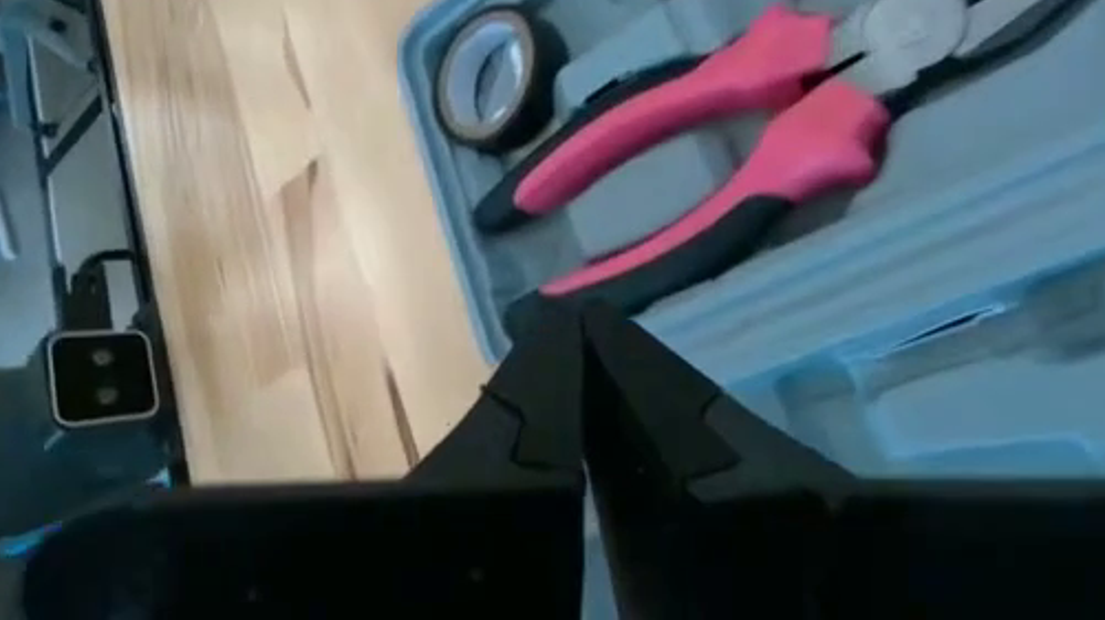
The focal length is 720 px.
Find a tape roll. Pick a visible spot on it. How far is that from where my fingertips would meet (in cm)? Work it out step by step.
Where the fingertips would meet: at (586, 344), depth ~ 10.9 cm
Tape roll: at (492, 100), depth ~ 21.2 cm
Ahead = object depth - fingertip depth = 21.2 - 10.9 = 10.3 cm
Right of the fingertips ~ -1.8 cm
Down from the fingertips ~ -5.4 cm
Total distance = sqrt(ahead**2 + right**2 + down**2) = sqrt(10.3**2 + (-1.8)**2 + (-5.4)**2) = 11.8 cm
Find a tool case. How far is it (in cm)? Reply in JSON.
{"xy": [969, 329], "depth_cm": 14.2}
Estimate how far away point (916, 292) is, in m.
0.140
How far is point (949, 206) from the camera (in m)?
0.138
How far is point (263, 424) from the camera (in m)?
0.296
